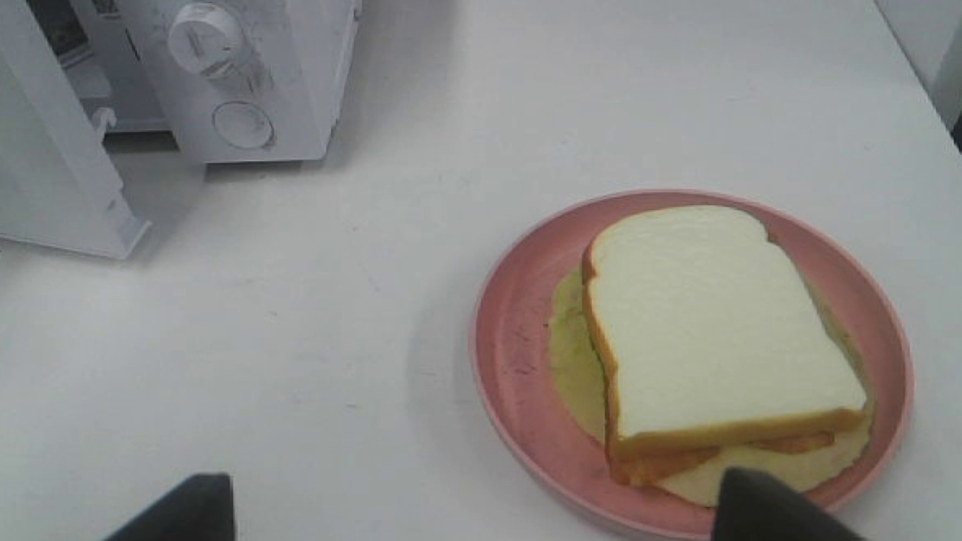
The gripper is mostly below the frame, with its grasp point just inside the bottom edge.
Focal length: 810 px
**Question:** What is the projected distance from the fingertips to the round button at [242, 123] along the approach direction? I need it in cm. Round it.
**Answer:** Approx. 41 cm.

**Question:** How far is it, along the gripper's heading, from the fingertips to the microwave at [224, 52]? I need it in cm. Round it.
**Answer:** 37 cm along the approach axis.

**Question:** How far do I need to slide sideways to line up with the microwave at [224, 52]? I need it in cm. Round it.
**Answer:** Roughly 13 cm left.

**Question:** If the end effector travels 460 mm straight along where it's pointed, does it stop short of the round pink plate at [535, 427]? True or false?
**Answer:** False

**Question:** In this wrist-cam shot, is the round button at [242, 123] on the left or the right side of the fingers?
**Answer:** From what I can see, left.

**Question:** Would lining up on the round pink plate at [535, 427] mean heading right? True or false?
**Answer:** True

